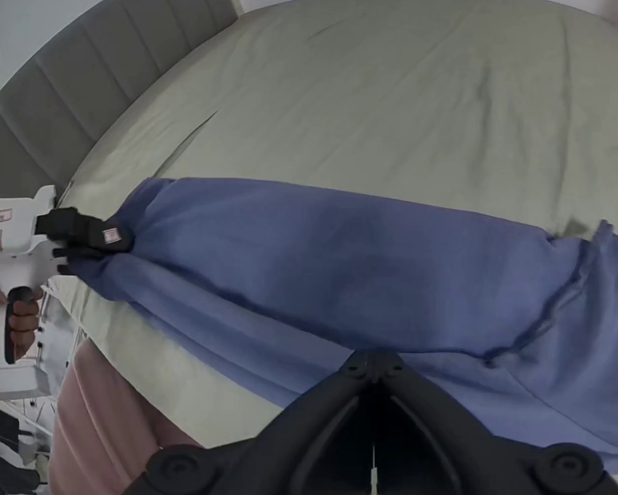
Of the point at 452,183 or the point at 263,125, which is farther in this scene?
the point at 263,125

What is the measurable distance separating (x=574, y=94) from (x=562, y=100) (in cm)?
3.8

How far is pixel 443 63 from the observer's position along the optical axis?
12.18 inches

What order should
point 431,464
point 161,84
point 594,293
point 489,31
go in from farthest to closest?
point 161,84 > point 489,31 > point 594,293 > point 431,464

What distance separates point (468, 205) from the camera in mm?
200

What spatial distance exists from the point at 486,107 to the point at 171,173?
0.415 m

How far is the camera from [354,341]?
166 mm

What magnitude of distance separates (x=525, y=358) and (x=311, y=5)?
0.997m

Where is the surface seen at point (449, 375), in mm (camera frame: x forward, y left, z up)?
(127, -71, -70)

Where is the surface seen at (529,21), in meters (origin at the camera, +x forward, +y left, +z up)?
(0.339, -0.446, 0.501)

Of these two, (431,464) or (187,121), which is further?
(187,121)

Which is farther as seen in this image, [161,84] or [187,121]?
[161,84]

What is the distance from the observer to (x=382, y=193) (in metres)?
0.235

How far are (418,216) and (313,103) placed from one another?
238 millimetres

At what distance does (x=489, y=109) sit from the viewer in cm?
24.2

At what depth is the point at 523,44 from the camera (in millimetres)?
293

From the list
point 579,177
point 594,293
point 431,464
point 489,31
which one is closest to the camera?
point 431,464

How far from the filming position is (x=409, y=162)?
0.241 metres

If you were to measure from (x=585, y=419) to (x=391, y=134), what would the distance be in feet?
0.961

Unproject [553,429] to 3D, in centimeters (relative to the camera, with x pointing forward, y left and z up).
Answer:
(8.8, -12.1, -10.1)

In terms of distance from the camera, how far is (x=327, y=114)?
316 mm

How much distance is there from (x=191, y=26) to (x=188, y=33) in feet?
0.098

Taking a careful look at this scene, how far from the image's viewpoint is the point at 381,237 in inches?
7.37
